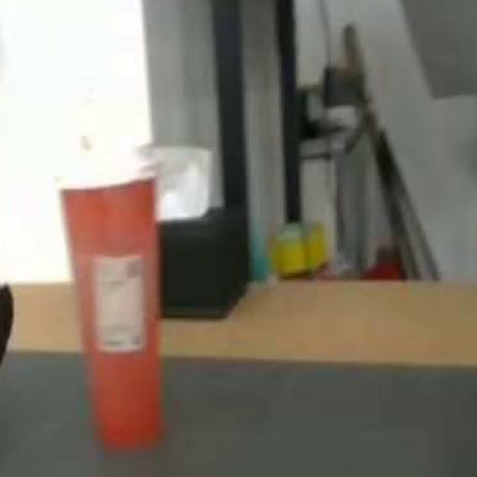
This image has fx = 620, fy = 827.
The physical width of the red drink cup near <112, 217> comes out to 63 millimeters.
